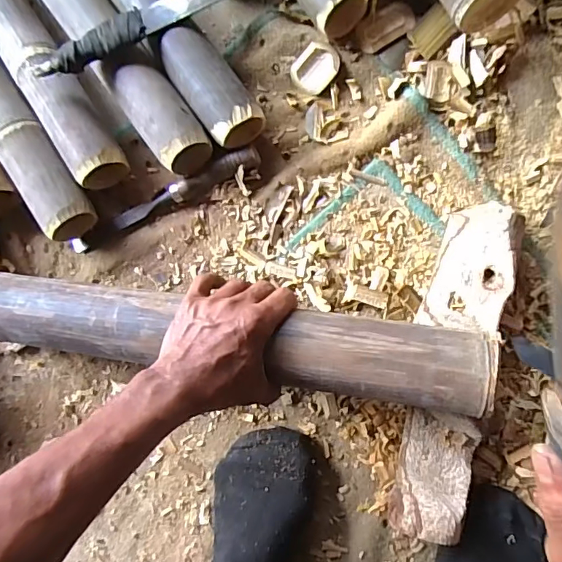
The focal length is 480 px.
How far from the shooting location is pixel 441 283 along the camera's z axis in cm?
48.0

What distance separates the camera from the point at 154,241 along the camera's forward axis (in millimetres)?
572

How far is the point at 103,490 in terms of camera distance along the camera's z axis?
1.134 feet

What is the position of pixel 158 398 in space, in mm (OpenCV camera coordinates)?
(-97, 95, 382)

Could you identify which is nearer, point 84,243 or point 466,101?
point 466,101

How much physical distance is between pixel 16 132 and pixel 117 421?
0.37 metres

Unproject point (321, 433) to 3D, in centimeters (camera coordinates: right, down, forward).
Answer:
(4.6, 17.1, 52.0)

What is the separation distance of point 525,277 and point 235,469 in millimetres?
376

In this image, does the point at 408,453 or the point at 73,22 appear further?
the point at 73,22

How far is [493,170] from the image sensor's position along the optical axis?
1.687ft

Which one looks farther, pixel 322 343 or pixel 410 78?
pixel 410 78

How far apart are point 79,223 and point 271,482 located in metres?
0.36

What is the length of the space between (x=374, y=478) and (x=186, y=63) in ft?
1.61

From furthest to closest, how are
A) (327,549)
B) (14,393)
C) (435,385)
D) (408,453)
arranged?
(14,393)
(327,549)
(408,453)
(435,385)

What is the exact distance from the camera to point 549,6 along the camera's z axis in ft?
1.68

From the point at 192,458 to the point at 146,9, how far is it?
0.50 metres

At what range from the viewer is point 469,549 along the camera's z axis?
0.43 meters

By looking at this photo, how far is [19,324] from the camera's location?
513 millimetres

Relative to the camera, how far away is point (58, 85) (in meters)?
0.54

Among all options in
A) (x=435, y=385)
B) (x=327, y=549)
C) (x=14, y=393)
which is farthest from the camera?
(x=14, y=393)

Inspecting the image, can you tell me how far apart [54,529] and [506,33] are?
615 millimetres

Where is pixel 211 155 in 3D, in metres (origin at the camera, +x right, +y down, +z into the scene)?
(-0.078, -0.141, 0.557)

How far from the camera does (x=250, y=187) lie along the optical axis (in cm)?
55.4
